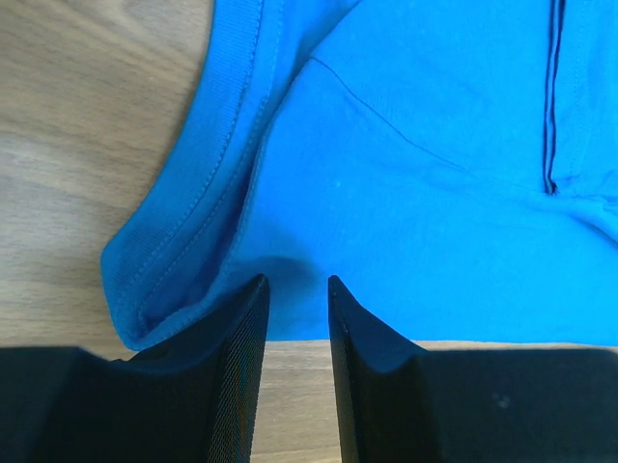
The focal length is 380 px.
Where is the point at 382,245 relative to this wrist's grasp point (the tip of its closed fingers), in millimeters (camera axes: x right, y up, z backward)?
(40, 14, -30)

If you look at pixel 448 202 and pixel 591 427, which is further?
pixel 448 202

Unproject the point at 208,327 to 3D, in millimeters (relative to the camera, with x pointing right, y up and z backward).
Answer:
(-25, -22, -92)

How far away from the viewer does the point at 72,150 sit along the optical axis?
4.45 inches

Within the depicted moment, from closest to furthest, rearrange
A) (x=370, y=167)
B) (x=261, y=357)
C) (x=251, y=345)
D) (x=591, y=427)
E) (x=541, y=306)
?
(x=591, y=427) < (x=251, y=345) < (x=261, y=357) < (x=370, y=167) < (x=541, y=306)

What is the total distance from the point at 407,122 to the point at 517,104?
6.8cm

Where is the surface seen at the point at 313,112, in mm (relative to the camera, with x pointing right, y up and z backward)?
(1, 49, -150)

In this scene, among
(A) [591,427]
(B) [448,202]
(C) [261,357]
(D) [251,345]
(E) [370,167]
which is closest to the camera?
(A) [591,427]

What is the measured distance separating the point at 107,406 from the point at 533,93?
222mm

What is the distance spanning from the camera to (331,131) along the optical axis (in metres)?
0.155

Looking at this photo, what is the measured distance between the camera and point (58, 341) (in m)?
0.127

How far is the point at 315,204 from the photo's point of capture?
0.161 meters

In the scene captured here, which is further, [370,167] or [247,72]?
[370,167]

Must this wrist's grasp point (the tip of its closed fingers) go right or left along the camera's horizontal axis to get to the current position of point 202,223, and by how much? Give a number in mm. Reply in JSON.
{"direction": "left", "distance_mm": 34}

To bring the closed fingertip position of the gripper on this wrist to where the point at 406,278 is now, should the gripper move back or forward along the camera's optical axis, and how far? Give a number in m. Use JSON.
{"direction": "forward", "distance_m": 0.039}

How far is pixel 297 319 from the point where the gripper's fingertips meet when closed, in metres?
0.028

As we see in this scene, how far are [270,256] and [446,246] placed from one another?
0.308 ft

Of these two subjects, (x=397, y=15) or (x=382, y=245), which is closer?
(x=397, y=15)

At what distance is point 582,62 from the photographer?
195mm

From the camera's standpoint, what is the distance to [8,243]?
0.371 feet

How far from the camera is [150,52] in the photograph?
0.373ft

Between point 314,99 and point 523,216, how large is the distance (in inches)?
5.58

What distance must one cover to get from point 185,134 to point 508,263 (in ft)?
0.616

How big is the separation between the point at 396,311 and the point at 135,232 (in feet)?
0.414

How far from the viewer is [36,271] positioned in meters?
0.118

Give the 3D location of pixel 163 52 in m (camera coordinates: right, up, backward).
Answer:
(-0.046, 0.057, -0.115)

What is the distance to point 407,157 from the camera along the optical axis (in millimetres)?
171
